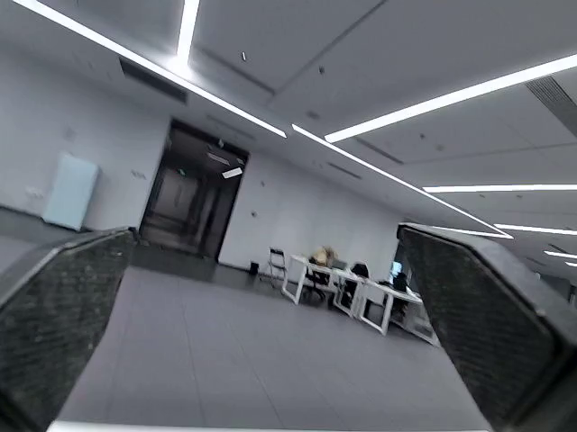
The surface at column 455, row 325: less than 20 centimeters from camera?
Yes.
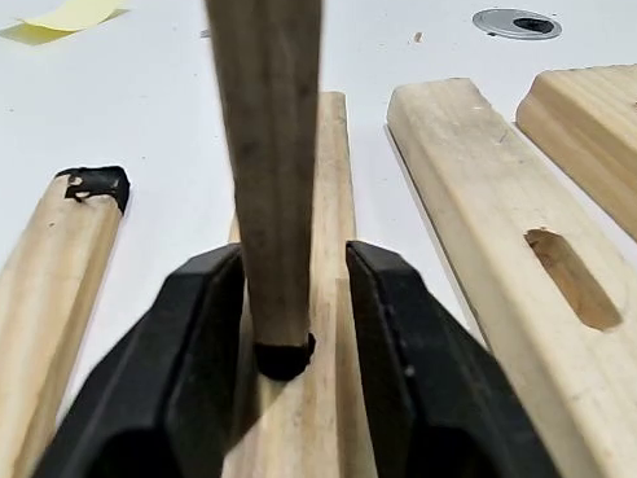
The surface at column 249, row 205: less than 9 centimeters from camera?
Yes.
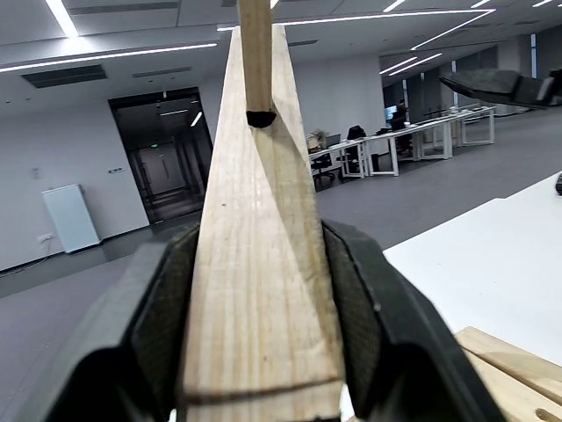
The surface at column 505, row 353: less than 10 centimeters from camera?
No.
